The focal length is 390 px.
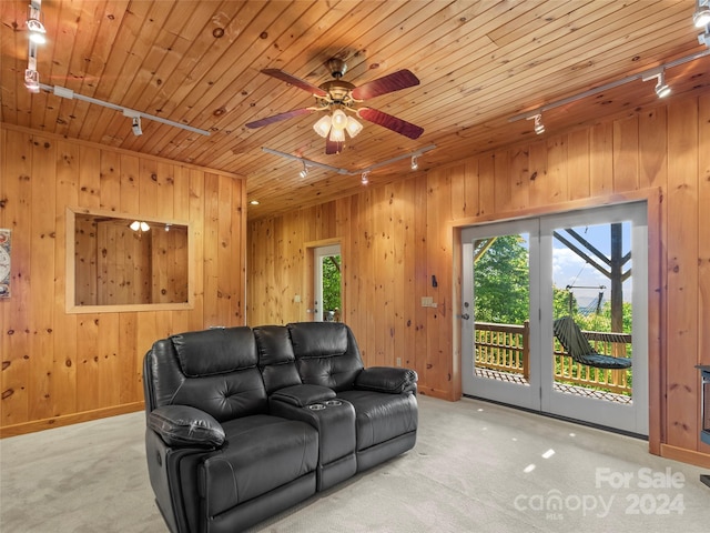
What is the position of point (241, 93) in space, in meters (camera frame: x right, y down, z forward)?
(-0.86, -1.30, 2.90)

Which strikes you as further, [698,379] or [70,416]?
[70,416]

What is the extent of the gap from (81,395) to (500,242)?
4.57 metres

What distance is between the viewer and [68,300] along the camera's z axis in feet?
12.2

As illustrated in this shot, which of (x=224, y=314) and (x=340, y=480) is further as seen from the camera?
(x=224, y=314)

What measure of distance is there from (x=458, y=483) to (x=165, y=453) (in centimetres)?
179

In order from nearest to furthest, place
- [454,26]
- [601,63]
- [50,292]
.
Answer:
1. [454,26]
2. [601,63]
3. [50,292]

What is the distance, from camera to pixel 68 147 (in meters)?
3.78

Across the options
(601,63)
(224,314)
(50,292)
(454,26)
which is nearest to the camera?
(454,26)

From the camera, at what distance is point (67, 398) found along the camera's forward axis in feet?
12.1

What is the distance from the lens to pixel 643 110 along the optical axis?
10.2 ft

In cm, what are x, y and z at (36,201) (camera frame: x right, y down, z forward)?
(-297, -60, 359)

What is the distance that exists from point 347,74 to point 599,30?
4.93 feet

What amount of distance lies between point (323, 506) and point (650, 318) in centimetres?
285

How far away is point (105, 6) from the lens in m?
1.99

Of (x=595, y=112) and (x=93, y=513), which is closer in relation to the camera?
(x=93, y=513)

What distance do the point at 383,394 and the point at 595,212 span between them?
8.30 ft

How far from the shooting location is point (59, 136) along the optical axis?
3.69m

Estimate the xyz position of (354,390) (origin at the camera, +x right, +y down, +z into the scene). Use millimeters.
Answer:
(-5, 1017, 3168)

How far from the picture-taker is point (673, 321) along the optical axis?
9.71 ft

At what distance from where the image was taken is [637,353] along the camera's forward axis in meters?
3.27

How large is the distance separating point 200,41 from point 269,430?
2299 mm

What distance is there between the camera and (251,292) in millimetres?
8141
